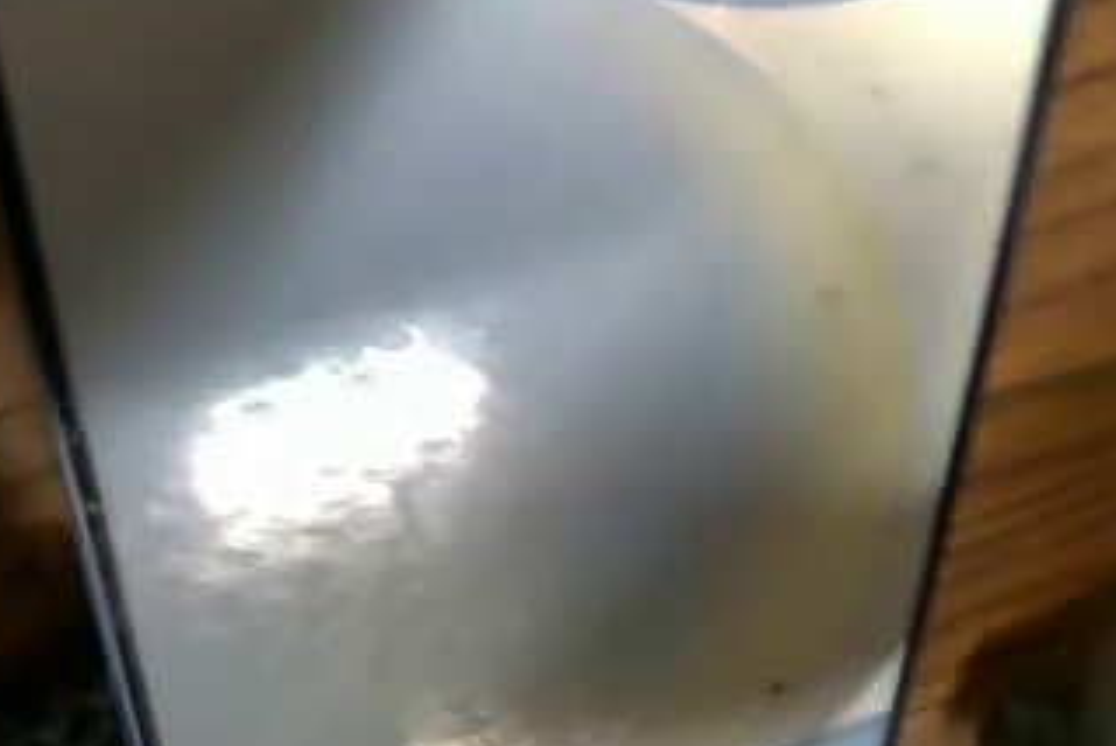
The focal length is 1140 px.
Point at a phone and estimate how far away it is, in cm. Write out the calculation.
Position in the image: (533, 278)
Edges: (22, 276), (1002, 276)
Size in pixels = 1002 - 22 = 980 px
Actual size ≈ 6.3 cm
Distance from the camera = focal length · actual size / size in pixels = 1140 · 6.3 / 980 = 7.3 cm
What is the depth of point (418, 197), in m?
0.07
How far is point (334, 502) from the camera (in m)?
0.08
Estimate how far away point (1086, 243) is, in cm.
10.8
